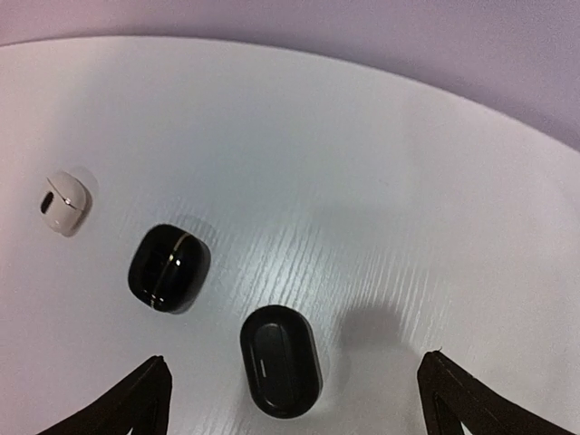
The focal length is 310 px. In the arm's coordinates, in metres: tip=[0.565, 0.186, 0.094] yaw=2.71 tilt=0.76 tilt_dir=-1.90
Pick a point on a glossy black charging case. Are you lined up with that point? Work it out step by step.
Glossy black charging case: at (276, 339)
Spot straight below the gripper: (306, 352)
Gap right in the image ~ -0.016 m
Gap up in the image ~ 0.008 m
Image right, in the arm's axes = (cos(yaw), sin(yaw)) = (cos(2.71), sin(2.71)) = (-0.908, 0.418)
Image up, in the arm's axes = (-sin(yaw), cos(yaw)) = (-0.418, -0.908)
Move = gap right * image right + gap up * image up = -0.016 * (-0.908, 0.418) + 0.008 * (-0.418, -0.908) = (0.011, -0.014) m
Goal = tip + move = (0.565, 0.186) + (0.011, -0.014) = (0.576, 0.172) m
Distance to move = sqrt(0.011**2 + (-0.014)**2) = 0.018 m
Lined up (within 0.02 m)? 0.018 < 0.02, so yes
